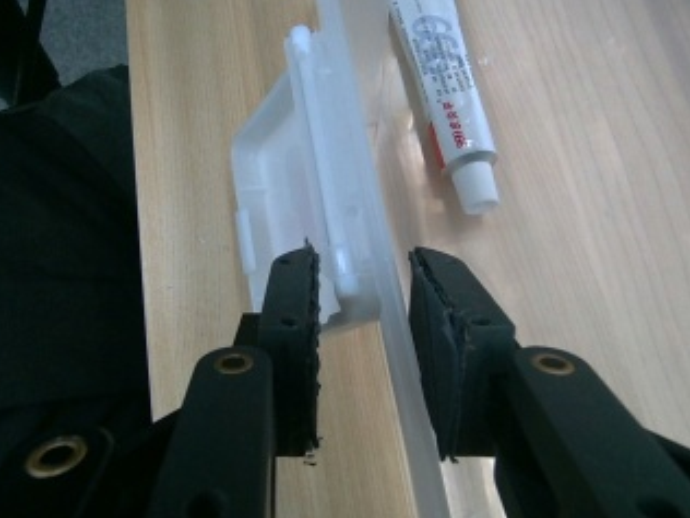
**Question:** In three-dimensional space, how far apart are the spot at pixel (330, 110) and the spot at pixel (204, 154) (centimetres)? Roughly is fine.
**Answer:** 12

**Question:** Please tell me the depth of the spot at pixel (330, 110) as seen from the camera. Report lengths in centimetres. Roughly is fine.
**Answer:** 10

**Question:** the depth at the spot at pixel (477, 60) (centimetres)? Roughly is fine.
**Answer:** 22

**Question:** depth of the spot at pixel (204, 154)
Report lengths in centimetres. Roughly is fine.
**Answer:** 21

